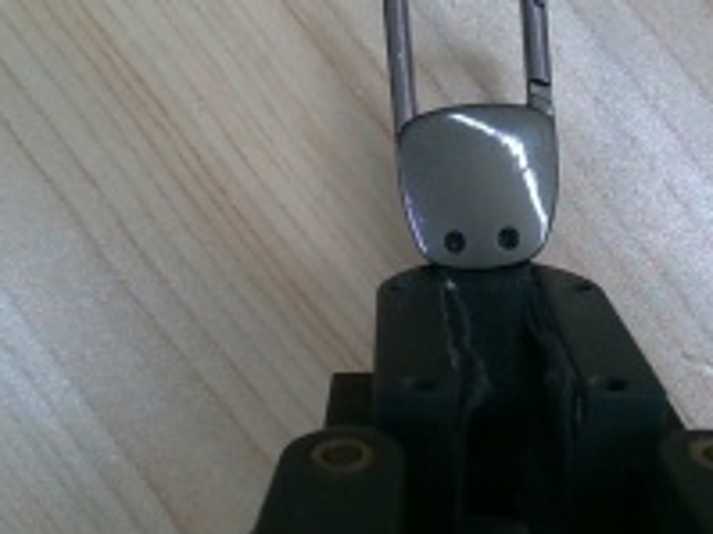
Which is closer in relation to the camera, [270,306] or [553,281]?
[553,281]

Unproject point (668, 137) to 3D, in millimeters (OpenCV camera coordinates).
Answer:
(50, -21, 123)

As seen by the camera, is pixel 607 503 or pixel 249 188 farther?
pixel 249 188

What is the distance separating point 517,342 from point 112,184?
0.077 meters

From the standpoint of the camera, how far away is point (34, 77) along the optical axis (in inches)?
5.29

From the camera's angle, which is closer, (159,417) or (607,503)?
(607,503)

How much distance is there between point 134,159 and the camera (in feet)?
0.434

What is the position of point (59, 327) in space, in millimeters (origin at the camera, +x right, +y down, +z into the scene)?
(-49, 10, 133)

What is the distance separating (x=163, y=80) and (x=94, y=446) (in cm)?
6.2

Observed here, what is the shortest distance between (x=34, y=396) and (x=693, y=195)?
0.113 meters

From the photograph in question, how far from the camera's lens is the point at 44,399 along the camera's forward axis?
13.3 cm

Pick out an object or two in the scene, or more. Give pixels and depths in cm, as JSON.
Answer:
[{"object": "grey metal snap-hook clip", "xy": [474, 180], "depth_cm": 8.4}]

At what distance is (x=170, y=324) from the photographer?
5.16 inches

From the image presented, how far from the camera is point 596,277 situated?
124mm

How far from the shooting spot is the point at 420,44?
127mm

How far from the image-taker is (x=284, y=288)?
12.9 cm

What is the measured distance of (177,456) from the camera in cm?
13.1
